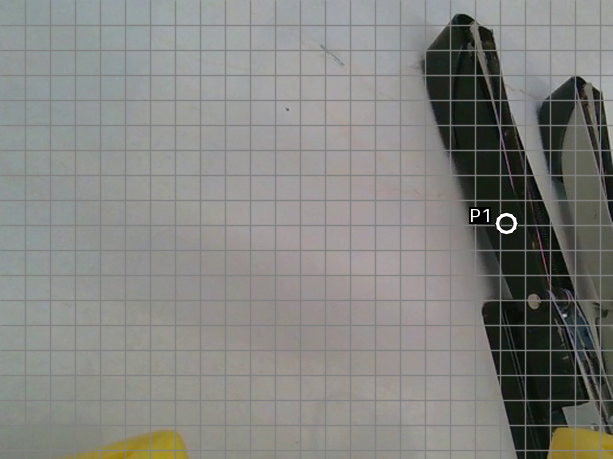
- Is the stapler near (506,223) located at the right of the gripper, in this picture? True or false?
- true
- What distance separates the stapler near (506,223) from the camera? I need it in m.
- 0.193 m
